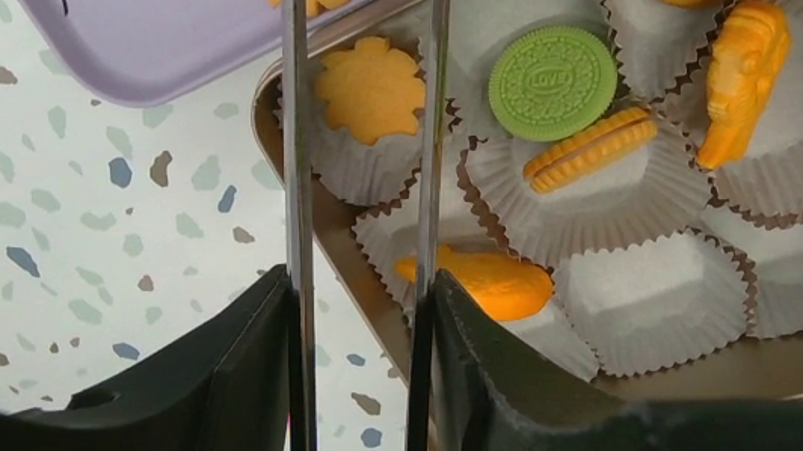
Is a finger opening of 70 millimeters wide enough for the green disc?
yes
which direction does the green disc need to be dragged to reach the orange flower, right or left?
left
